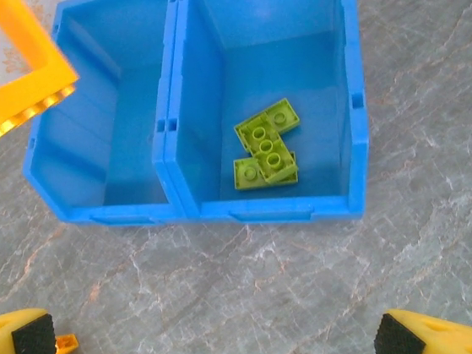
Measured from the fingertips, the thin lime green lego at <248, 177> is 261 millimetres away.
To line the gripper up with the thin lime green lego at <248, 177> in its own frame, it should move 36 millimetres right and 58 millimetres down.
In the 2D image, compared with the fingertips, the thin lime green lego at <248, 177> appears higher.
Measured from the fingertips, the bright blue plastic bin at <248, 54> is 371 millimetres away.
